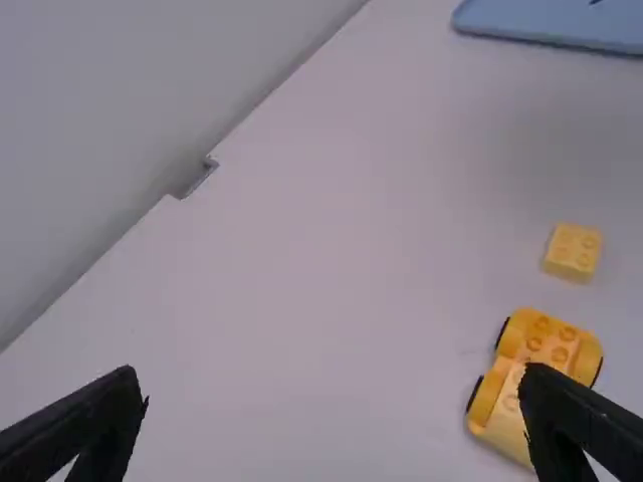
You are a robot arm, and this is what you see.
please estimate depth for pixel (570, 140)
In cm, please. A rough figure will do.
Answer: 37 centimeters
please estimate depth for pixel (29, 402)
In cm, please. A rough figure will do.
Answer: 35 centimeters
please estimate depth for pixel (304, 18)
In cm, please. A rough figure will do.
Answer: 56 centimeters
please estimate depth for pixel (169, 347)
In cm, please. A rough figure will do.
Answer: 35 centimeters
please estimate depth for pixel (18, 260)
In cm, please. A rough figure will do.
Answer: 40 centimeters
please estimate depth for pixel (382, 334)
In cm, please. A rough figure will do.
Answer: 31 centimeters
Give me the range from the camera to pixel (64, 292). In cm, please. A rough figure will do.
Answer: 45 centimeters
